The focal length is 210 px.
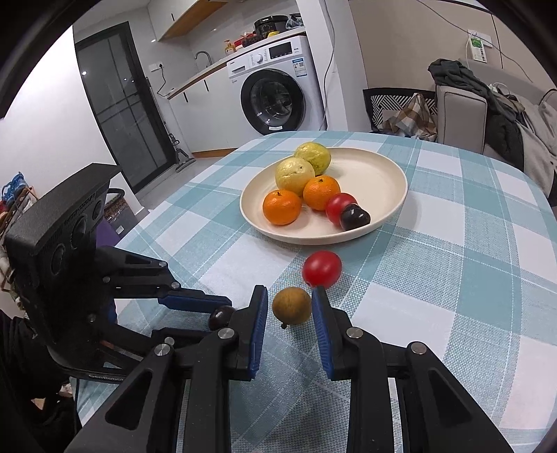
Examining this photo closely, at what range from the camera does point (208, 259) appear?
230mm

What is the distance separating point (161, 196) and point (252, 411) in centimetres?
207.0

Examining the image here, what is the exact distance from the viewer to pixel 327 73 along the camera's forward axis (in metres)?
0.854

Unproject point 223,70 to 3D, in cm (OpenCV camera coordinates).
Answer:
(-48.5, -125.2, 114.7)

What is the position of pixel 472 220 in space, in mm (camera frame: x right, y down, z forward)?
(203, -22, 171)

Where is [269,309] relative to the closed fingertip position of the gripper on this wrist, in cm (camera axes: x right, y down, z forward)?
(-1.7, 2.0, 3.8)

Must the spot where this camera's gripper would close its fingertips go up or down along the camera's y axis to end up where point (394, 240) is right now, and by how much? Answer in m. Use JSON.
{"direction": "up", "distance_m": 0.037}

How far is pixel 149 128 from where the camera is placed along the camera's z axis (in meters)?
1.716

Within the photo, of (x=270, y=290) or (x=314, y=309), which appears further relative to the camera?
(x=270, y=290)

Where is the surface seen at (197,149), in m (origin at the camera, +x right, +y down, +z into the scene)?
(-1.032, -1.028, 2.082)

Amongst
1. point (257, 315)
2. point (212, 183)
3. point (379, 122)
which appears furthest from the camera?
point (379, 122)

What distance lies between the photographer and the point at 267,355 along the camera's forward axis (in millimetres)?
139

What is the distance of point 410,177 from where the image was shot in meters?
0.251

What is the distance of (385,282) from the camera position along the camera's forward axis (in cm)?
15.8

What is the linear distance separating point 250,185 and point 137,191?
7.639 ft

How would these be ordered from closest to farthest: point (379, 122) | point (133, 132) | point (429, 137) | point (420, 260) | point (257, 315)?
point (257, 315) < point (420, 260) < point (429, 137) < point (379, 122) < point (133, 132)

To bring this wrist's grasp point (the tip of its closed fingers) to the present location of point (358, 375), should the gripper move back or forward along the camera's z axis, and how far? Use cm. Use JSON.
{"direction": "back", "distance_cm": 7.1}

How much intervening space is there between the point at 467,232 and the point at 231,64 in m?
1.536

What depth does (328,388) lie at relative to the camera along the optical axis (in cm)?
11.3

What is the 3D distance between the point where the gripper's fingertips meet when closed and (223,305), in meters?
0.063

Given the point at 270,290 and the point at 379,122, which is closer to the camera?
the point at 270,290

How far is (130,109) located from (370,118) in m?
2.333

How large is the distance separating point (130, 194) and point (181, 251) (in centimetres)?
152.7

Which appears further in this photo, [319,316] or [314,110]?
[314,110]

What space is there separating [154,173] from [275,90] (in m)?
1.631

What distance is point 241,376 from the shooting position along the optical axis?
0.219 ft

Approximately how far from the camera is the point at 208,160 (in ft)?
6.607
